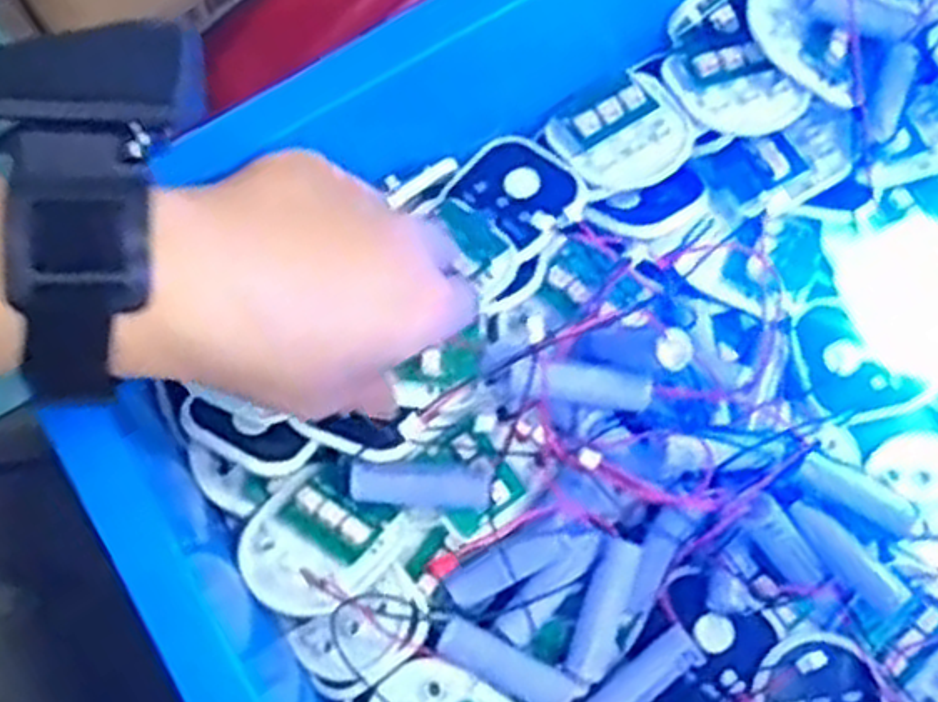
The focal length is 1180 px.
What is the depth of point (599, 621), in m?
0.41
